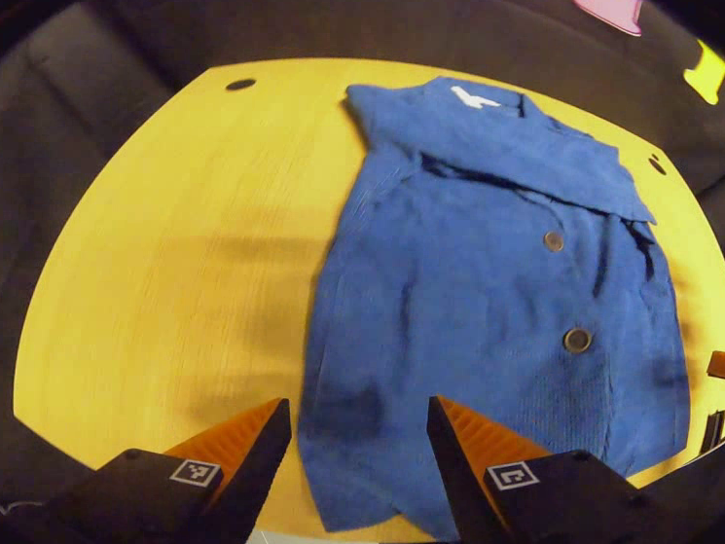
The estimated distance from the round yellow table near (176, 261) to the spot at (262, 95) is 14.1in.
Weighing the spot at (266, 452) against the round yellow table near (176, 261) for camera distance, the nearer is the spot at (266, 452).
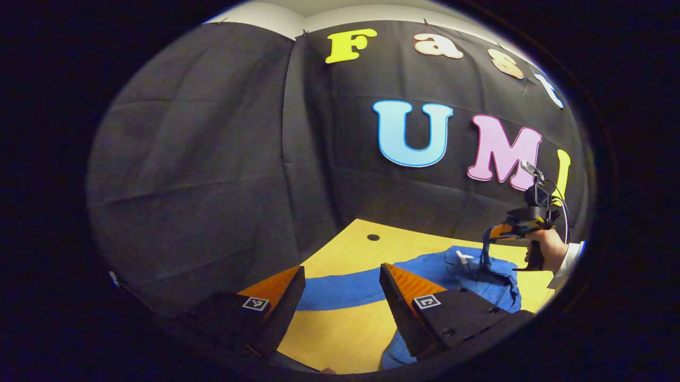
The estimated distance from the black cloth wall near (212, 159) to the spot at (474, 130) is 41.8in.
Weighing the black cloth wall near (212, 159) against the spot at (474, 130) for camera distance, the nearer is the spot at (474, 130).
